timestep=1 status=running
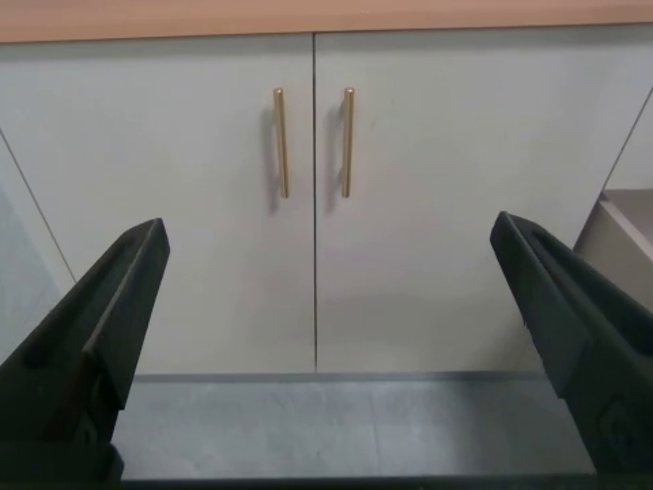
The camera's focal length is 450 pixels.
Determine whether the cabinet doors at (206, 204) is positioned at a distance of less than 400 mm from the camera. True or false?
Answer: false
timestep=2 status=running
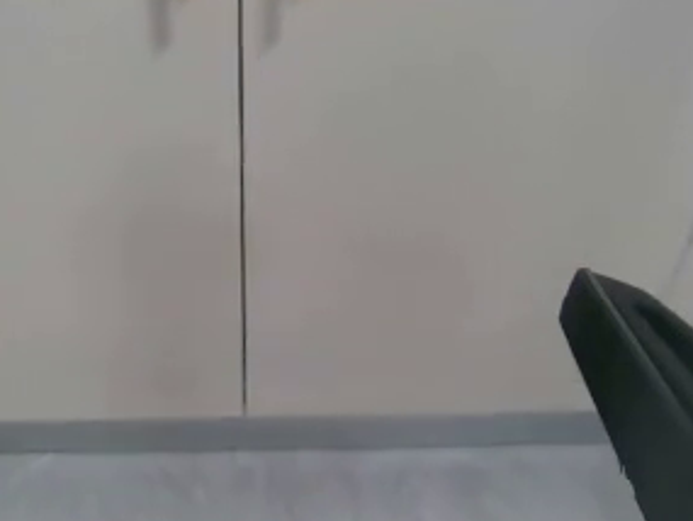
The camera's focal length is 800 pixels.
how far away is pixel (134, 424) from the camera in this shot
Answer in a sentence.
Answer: Its depth is about 925 mm.
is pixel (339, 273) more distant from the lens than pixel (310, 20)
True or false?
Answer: true
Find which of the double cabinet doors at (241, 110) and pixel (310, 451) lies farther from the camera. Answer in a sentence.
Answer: Pixel (310, 451), it's more distant.
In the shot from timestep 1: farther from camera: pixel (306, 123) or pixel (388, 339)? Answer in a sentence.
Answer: That's pixel (388, 339).
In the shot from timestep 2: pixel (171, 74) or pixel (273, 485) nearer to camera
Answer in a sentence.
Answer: Pixel (171, 74) sits closer.
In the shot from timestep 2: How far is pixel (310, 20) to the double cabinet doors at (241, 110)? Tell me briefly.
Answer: About 90 mm.
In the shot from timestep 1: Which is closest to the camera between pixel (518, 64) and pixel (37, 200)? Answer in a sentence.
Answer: Pixel (518, 64) is closer to the camera.
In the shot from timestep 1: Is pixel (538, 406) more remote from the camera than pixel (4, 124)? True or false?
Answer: true
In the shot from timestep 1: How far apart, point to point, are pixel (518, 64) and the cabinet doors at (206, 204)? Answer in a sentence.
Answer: My estimate is 445 mm.
